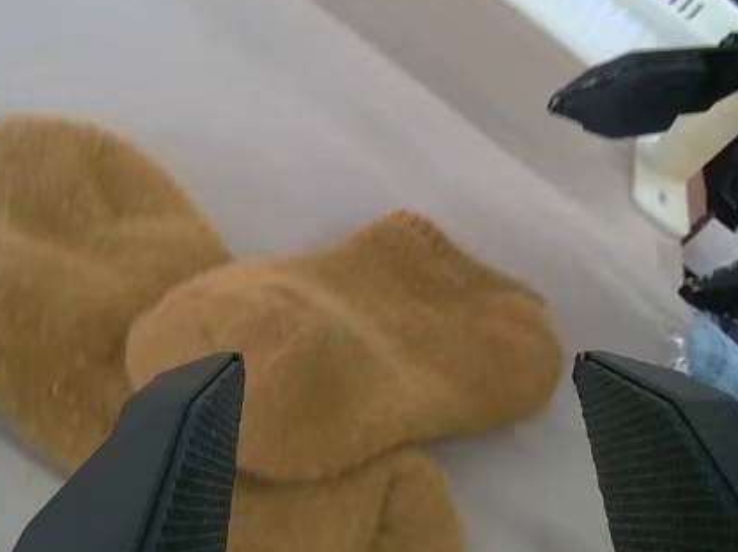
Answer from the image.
1. Tell me the depth offset from pixel (158, 414) to pixel (349, 241). In centimetres, please.
Around 15.9 centimetres
2. Depth of pixel (379, 243) from the viewer (centimetres)?
Around 23.8 centimetres
3. Tell me the distance between the camera and pixel (345, 321). In centimetres, please.
Around 19.1 centimetres
4. What is the distance between the camera and pixel (407, 386) (centimetres)?
Around 19.5 centimetres
5. Give me the direct distance from pixel (407, 386) to pixel (142, 264). In centimetres, please.
Around 7.9 centimetres
6. Say how far pixel (301, 135) is from pixel (379, 243). In centimetres, please.
Around 6.7 centimetres
7. Find out if pixel (142, 264) is farther than 9.8 centimetres from the camera
Yes
8. what is distance between pixel (349, 241) and pixel (158, 414)
In centimetres, please.
Around 16.2 centimetres
